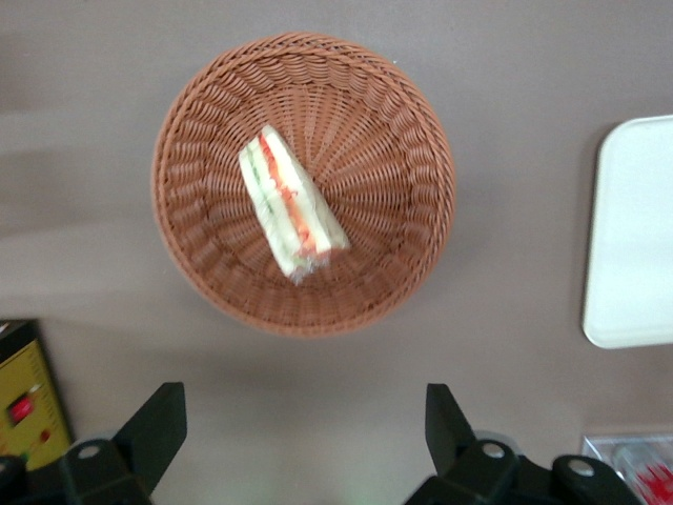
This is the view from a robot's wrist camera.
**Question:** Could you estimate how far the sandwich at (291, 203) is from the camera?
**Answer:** 13.9 in

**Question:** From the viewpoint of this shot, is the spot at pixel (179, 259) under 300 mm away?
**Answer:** no

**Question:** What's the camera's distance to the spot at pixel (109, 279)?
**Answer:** 18.9 in

